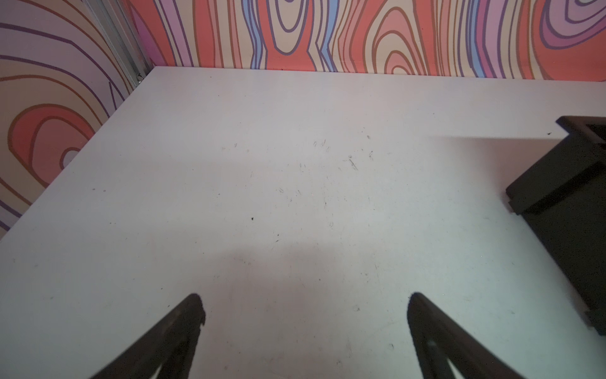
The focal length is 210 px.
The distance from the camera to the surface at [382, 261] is 17 cm.
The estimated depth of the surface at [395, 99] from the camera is 32 cm.
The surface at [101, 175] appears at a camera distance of 22 cm.
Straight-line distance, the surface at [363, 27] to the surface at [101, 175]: 42 cm.
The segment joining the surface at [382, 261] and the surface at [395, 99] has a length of 25 cm.
